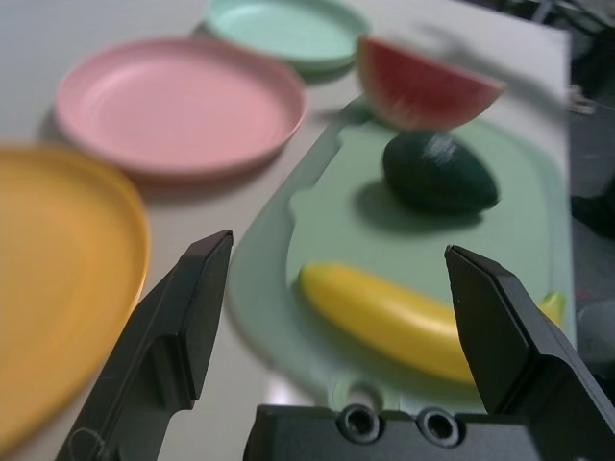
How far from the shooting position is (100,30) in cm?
40.6

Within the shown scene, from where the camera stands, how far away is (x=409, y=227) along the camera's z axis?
282 mm

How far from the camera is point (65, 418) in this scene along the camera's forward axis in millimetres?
174

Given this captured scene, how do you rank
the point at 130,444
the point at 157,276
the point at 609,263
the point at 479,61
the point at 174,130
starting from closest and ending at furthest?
the point at 130,444 < the point at 157,276 < the point at 174,130 < the point at 479,61 < the point at 609,263

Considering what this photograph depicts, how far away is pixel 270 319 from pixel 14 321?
0.132 m

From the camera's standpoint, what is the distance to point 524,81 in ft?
1.581

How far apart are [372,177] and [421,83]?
98mm

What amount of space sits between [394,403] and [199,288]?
14.2 centimetres

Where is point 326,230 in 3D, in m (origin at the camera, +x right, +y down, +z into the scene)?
(0.013, -0.001, 0.270)

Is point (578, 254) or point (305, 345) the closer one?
point (305, 345)

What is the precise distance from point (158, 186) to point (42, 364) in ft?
0.445

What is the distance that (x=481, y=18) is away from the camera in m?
0.611

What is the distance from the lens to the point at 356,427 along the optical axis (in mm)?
61

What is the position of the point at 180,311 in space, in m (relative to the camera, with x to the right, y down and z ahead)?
(-0.028, 0.017, 0.083)

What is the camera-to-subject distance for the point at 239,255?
24.7 cm

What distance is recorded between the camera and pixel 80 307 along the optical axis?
0.667ft

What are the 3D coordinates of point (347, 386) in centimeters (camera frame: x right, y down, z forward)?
(2.1, 7.9, 19.5)

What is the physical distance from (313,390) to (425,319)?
68 mm

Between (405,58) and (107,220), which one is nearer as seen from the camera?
(107,220)

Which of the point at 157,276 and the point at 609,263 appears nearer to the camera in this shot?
the point at 157,276

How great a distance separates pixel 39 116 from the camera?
0.301m

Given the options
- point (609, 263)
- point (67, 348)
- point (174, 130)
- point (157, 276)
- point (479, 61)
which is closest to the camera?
point (67, 348)

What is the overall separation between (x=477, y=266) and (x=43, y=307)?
0.700ft
